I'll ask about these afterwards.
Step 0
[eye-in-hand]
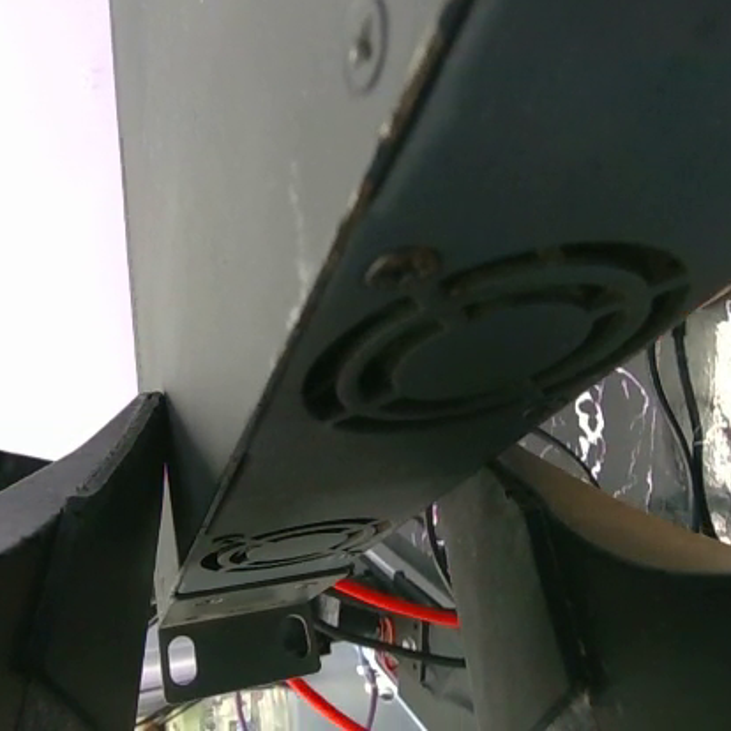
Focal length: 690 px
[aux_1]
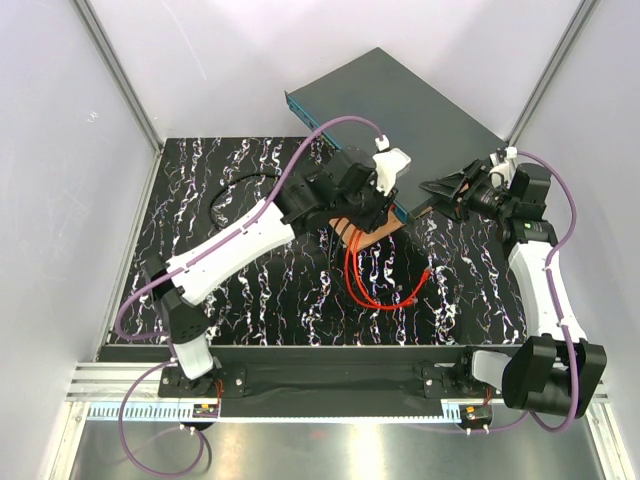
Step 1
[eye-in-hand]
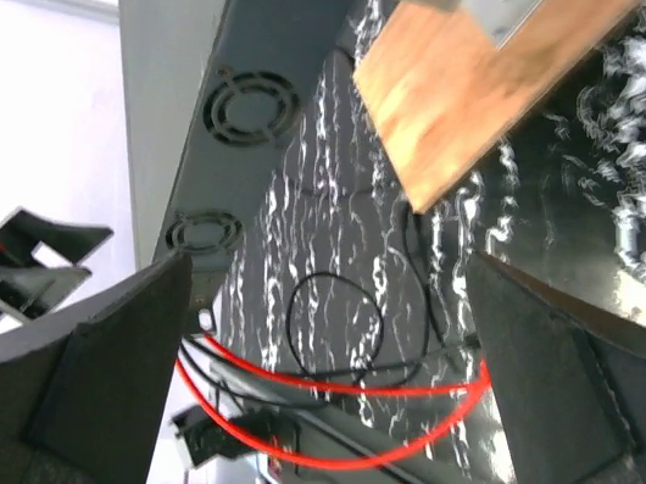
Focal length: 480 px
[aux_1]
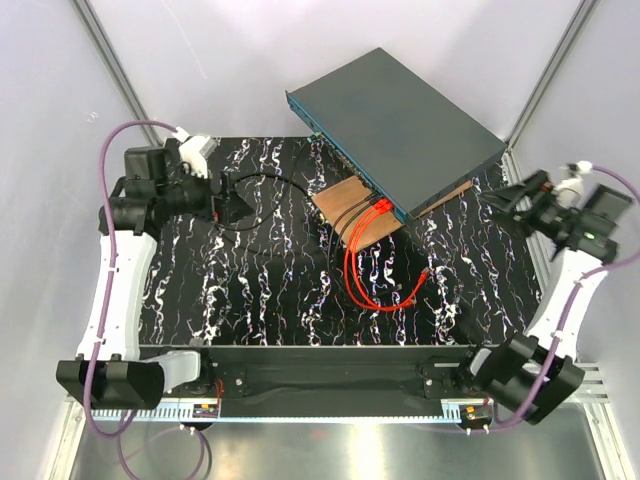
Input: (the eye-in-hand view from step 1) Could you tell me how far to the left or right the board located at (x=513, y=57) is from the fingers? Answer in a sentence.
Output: The off-center distance of the board located at (x=513, y=57) from the gripper centerline is 16.1 cm to the right.
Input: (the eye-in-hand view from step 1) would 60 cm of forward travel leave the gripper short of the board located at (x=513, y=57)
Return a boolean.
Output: False
